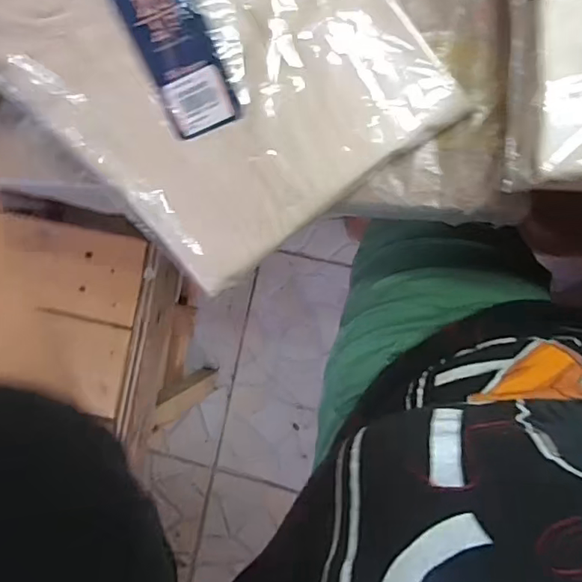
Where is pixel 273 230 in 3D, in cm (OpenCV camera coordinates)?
(-1.0, -4.0, 32.5)

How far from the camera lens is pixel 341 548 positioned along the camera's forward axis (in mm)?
197

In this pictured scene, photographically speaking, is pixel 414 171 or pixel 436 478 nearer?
pixel 436 478

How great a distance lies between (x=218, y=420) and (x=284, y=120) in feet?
2.773

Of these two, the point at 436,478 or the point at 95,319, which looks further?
the point at 95,319

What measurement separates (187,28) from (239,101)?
5.0 centimetres

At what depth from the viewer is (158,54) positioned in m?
0.303

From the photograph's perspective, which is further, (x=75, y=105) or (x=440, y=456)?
(x=75, y=105)

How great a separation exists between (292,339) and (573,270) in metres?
0.520

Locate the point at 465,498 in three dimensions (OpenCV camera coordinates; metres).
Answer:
(0.062, 0.070, 0.195)

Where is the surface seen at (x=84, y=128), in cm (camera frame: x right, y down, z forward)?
(-12.5, -10.2, 32.5)

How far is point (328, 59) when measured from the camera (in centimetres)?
29.3

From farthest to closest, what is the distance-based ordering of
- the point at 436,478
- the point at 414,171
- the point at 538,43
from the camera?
the point at 414,171, the point at 538,43, the point at 436,478

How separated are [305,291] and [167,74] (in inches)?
29.27

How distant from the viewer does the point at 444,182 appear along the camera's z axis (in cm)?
32.1

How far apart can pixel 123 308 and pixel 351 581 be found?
485 mm

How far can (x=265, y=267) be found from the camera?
1.039 meters

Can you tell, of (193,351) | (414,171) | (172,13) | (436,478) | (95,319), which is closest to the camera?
(436,478)

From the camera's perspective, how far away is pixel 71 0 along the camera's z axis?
0.292 metres

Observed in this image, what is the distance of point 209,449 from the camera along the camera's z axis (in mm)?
1068

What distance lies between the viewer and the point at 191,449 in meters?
1.065

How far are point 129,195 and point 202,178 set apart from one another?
4.9cm

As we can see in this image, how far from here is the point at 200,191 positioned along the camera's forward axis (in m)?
0.329
